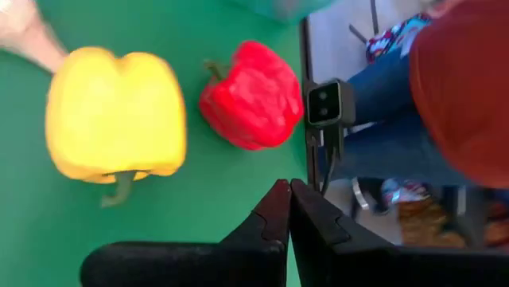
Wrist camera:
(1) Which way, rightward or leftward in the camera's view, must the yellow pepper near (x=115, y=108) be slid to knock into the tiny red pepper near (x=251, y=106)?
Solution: Rightward
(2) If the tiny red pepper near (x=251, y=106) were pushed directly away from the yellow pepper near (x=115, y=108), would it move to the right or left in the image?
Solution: Right
